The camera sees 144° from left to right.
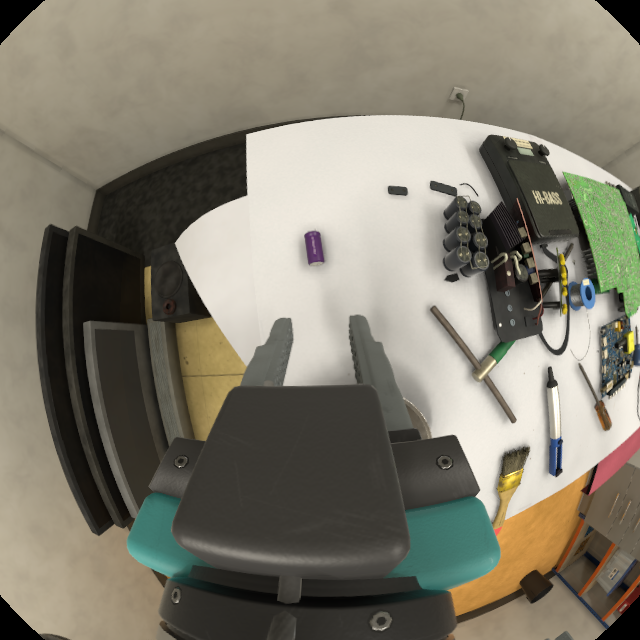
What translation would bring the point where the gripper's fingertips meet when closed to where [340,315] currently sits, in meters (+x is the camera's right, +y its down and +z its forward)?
(0.021, -0.010, 0.097)

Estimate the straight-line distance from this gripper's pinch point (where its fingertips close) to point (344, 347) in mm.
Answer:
101

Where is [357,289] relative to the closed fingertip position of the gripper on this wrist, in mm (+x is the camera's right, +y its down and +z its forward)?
(39, -37, 98)

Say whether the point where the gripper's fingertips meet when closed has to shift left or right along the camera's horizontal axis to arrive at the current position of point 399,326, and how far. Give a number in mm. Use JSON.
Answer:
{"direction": "right", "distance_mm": 84}

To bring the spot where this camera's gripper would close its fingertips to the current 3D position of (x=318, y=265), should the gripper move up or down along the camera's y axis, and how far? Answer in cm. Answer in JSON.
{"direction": "up", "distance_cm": 6.3}

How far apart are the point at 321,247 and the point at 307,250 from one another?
15 millimetres

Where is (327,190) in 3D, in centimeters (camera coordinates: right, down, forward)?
(0.9, -15.3, 27.5)

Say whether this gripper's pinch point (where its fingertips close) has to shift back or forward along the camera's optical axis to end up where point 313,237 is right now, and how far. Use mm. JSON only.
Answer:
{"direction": "forward", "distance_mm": 85}

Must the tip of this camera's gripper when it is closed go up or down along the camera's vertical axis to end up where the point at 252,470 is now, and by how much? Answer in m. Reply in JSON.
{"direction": "down", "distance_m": 0.016}

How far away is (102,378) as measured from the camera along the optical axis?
0.661 m

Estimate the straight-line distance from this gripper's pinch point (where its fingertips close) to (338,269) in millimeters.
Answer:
118

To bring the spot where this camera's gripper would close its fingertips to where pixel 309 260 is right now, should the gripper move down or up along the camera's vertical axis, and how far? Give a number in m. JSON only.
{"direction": "up", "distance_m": 0.066}

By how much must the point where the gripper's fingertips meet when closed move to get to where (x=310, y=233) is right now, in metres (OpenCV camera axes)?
(-0.010, -0.095, 0.086)

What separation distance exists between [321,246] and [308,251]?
0.015 meters

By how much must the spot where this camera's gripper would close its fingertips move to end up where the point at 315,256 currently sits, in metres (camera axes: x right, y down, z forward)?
(-0.005, -0.069, 0.084)

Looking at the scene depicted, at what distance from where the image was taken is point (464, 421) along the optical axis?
250 millimetres

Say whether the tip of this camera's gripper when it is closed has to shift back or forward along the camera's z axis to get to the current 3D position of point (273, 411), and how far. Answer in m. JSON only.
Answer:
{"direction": "back", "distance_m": 0.126}

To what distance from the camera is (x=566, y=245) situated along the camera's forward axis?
0.829 ft

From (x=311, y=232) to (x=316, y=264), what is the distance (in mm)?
34

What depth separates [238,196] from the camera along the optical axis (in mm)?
1071
